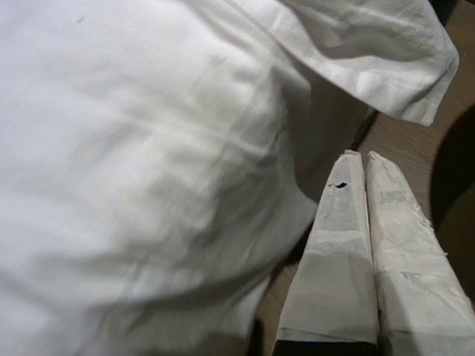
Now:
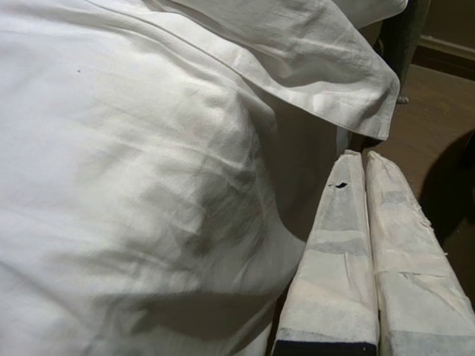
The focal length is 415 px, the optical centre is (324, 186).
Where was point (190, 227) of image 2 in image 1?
[200, 222]
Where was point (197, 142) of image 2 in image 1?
[218, 126]
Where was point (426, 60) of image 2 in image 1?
out of view
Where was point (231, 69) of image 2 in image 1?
[267, 34]
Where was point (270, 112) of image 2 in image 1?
[306, 87]
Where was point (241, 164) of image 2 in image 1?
[265, 149]
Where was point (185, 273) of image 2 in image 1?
[190, 269]
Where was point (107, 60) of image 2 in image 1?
[118, 7]
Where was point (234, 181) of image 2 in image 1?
[255, 167]
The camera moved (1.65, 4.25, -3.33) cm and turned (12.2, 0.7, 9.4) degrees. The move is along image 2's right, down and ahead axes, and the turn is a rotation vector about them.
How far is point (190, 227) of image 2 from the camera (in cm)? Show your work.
Match in image 1: (200, 222)
Lens distortion: small
Corrected for the turn = (200, 222) rotated by (-12.2, -0.7, -9.4) degrees = (204, 336)
Disparity in y = 336 - 227 = 109 px
Pixels from centre = 336 - 186 = 150 px
Depth = (focal length * move down - pixels from centre * move ahead) / disparity = (415 * 4.25 - 150 * (-3.33)) / 109 = (1763.75 - (-499.5)) / 109 = 2263.25 / 109 = 20.8 cm
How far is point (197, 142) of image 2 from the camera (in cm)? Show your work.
Match in image 1: (218, 126)
Lens distortion: small
Corrected for the turn = (218, 126) rotated by (-12.2, -0.7, -9.4) degrees = (212, 233)
Disparity in y = 233 - 142 = 91 px
Pixels from centre = 233 - 186 = 47 px
Depth = (focal length * move down - pixels from centre * move ahead) / disparity = (415 * 4.25 - 47 * (-3.33)) / 91 = (1763.75 - (-156.51)) / 91 = 1920.26 / 91 = 21.1 cm
